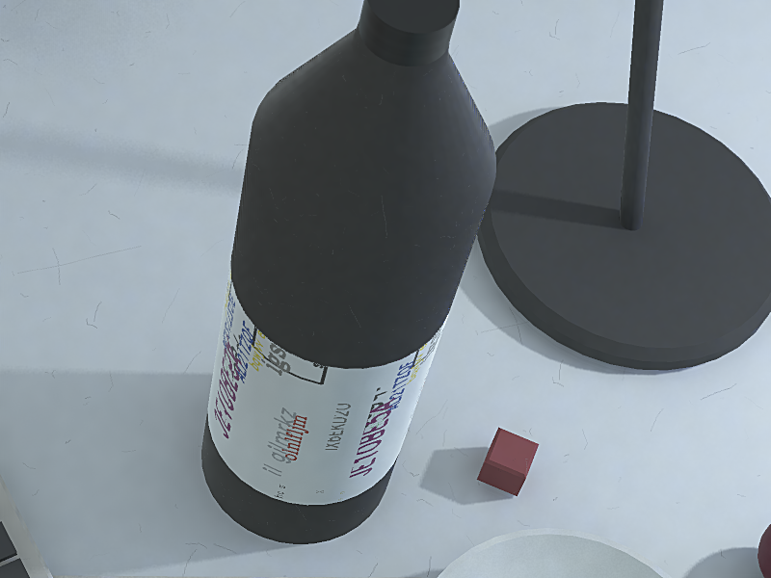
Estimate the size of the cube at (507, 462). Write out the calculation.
True size ≈ 2.7 cm
Edge pixels: (497, 488), (519, 435)
Size in the image = √((519 − 497)² + (488 − 435)²) = 57 px
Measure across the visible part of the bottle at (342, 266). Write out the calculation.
True size ≈ 8.5 cm
Edge pixels: (232, 249), (457, 285)
Size in the image = √((457 − 232)² + (285 − 249)²) = 228 px
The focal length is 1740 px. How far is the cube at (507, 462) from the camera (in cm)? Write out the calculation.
Depth = focal length × true size ÷ size in the image = 1740 × 2.7 ÷ 57 = 82.4 cm
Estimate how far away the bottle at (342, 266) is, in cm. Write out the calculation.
Depth = focal length × true size ÷ size in the image = 1740 × 8.5 ÷ 228 = 64.9 cm
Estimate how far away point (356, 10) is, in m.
0.963
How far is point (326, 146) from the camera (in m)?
0.576
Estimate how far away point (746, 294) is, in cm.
87.5
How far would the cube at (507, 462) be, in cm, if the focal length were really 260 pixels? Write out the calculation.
Depth = focal length × true size ÷ size in the image = 260 × 2.7 ÷ 57 = 12.3 cm
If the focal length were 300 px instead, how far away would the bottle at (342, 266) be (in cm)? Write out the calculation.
Depth = focal length × true size ÷ size in the image = 300 × 8.5 ÷ 228 = 11.2 cm
